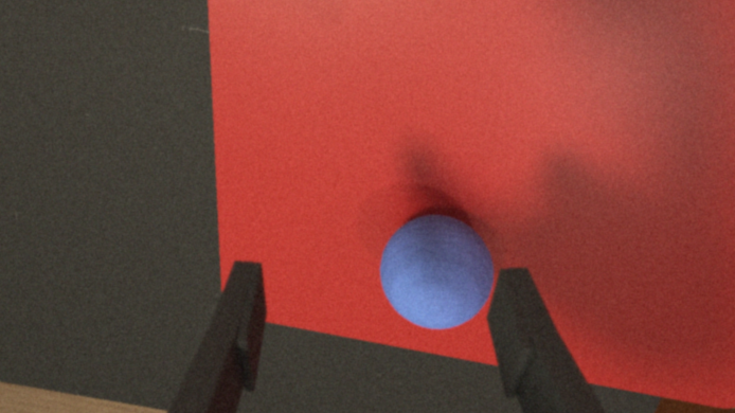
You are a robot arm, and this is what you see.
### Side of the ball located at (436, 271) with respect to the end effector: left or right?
Right, judging by the image.

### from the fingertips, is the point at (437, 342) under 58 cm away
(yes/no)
yes

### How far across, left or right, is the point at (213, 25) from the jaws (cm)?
It comes to 8.3 cm left.

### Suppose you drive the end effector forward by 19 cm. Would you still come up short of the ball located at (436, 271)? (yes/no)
no

